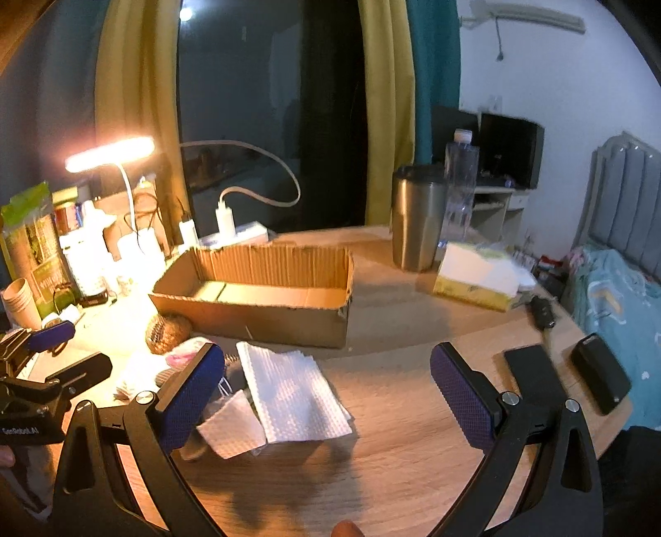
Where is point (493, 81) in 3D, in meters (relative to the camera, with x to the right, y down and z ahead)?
(1.222, -1.381, 1.161)

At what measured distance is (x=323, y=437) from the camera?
179mm

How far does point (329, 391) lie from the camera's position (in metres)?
0.228

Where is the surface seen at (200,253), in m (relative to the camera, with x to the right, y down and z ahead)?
(-0.202, -0.027, 0.376)

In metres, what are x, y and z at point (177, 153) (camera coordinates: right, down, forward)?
(-0.358, -0.282, 0.488)

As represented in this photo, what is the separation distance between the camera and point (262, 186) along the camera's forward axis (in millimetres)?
854

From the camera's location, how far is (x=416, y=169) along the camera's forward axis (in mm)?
347

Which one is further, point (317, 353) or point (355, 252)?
point (355, 252)

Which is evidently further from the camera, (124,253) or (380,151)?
(380,151)

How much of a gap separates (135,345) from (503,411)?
0.401m

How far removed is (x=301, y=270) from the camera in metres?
0.368

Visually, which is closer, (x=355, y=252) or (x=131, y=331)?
(x=131, y=331)

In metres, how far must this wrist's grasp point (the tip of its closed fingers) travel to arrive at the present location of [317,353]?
0.162

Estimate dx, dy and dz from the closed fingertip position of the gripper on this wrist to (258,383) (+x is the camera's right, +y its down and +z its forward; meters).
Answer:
(-0.057, 0.056, 0.061)

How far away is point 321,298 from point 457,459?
0.270 metres

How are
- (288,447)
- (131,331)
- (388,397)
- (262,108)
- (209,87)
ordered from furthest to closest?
1. (262,108)
2. (209,87)
3. (131,331)
4. (388,397)
5. (288,447)

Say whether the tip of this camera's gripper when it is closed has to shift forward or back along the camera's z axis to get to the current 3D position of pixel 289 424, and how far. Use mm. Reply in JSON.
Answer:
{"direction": "forward", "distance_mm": 41}

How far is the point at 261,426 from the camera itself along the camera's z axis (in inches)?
6.28

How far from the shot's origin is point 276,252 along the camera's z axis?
0.361m

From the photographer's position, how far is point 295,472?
162mm

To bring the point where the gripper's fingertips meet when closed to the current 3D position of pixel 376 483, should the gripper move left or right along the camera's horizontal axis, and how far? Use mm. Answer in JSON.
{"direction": "right", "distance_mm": 39}

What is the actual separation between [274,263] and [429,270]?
10.08 inches

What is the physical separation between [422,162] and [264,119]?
2.116 ft

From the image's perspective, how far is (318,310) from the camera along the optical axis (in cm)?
24.2

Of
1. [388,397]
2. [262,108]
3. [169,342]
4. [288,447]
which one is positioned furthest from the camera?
[262,108]

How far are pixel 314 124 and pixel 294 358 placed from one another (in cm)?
89.2

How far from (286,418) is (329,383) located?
0.079 meters
